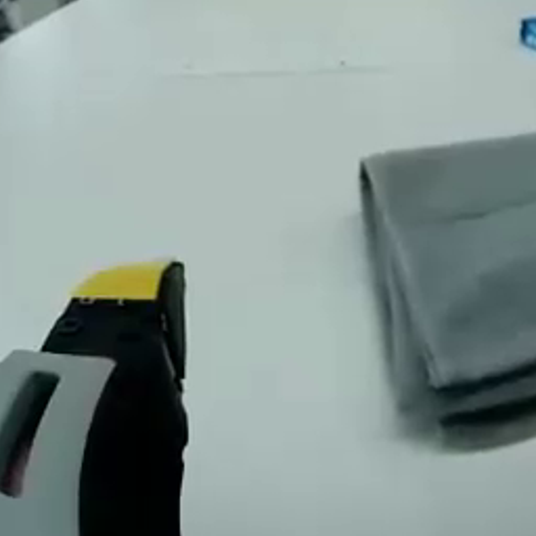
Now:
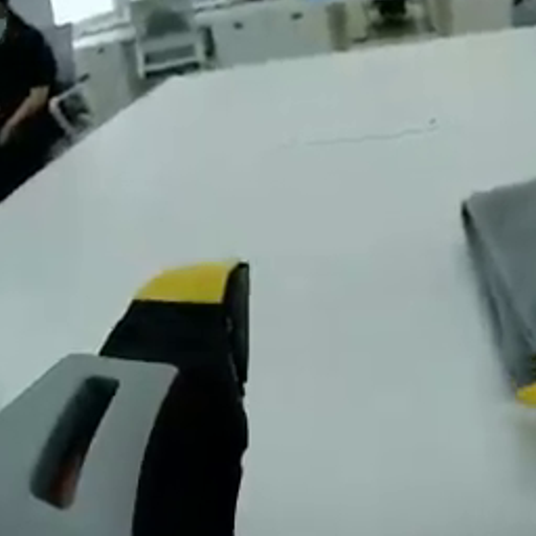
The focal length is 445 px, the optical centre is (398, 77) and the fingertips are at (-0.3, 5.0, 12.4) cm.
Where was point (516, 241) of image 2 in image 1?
[422, 218]
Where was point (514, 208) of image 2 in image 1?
[422, 175]
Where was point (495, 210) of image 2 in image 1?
[396, 174]
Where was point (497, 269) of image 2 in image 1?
[393, 252]
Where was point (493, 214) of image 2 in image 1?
[393, 179]
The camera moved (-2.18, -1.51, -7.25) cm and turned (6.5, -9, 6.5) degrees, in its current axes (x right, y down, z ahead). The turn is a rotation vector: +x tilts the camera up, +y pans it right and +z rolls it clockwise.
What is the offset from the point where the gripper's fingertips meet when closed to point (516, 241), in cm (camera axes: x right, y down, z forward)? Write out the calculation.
Match in image 1: (422, 218)
Lens distortion: too large to triangulate
Depth ≈ 29.7 cm
Right of the camera ≈ 8.4 cm
Down from the camera ≈ 11.9 cm
Offset = (right, down, depth) − fingertips = (8.4, 11.9, 29.7) − (-0.3, 5.0, 12.4) = (8.7, 6.9, 17.3) cm
Would closing now pinch that exact spot? no
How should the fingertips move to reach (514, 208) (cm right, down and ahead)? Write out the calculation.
Match in image 1: (422, 175)
Lens distortion: too large to triangulate
Depth ≈ 33.0 cm
Right of the camera ≈ 9.0 cm
Down from the camera ≈ 10.3 cm
Offset = (right, down, depth) − fingertips = (9.0, 10.3, 33.0) − (-0.3, 5.0, 12.4) = (9.3, 5.3, 20.6) cm
Would closing now pinch that exact spot? no
